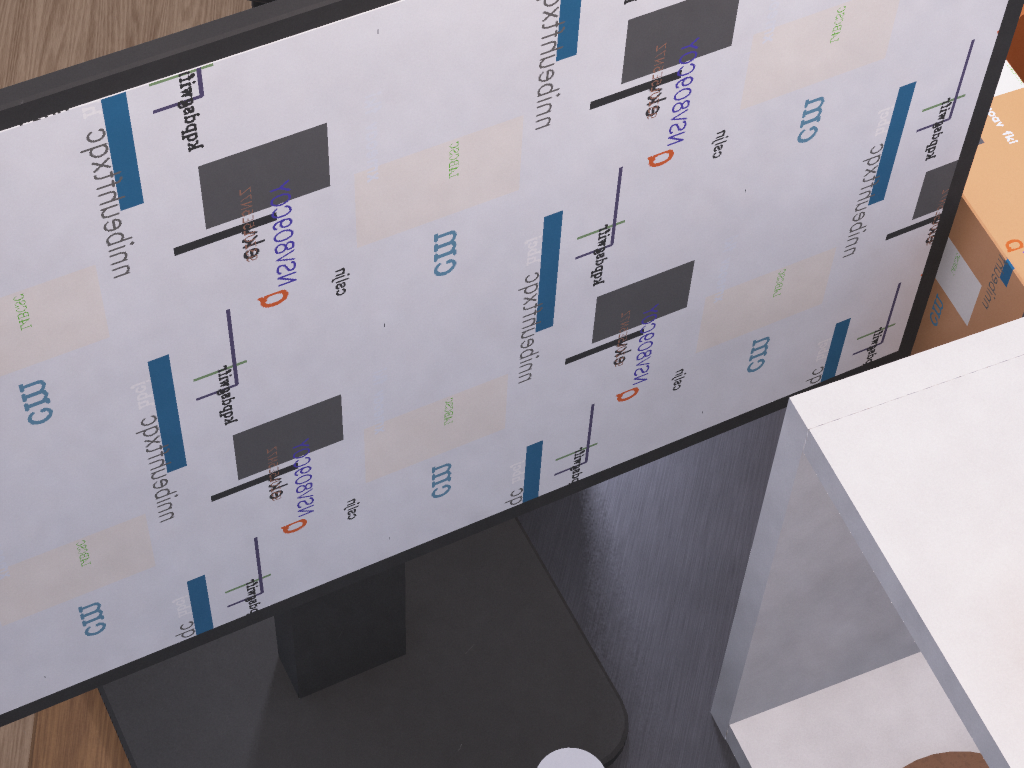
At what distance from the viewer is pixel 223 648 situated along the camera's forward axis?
1024 millimetres

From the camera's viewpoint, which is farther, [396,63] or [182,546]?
[182,546]

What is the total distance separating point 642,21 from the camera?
71.6 cm

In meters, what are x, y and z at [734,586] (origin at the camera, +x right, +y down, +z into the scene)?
(0.110, 0.100, 1.064)

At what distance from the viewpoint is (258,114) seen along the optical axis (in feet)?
2.177

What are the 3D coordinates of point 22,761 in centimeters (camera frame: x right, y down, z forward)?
(-39.6, 30.5, 174.3)

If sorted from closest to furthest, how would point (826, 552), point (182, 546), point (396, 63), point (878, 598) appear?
point (396, 63) < point (182, 546) < point (826, 552) < point (878, 598)

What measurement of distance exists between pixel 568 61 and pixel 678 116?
68 mm

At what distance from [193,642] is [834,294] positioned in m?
0.309

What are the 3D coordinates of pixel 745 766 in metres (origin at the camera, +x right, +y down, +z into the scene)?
(0.108, 0.178, 1.001)

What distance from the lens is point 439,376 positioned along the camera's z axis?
32.61 inches

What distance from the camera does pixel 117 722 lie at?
1.000 metres

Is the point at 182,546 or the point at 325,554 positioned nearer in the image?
the point at 182,546

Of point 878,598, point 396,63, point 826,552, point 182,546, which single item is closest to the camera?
point 396,63

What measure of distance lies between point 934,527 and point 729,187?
150 millimetres

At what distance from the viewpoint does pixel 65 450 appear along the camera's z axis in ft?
2.470

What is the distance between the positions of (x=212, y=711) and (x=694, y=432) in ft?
0.855

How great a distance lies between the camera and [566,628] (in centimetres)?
103.6

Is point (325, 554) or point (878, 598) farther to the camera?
point (878, 598)

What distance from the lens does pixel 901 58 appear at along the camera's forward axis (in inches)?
31.70

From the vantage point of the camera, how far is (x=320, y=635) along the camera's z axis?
0.970 meters

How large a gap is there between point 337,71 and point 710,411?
13.39 inches

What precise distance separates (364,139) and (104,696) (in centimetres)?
41.0
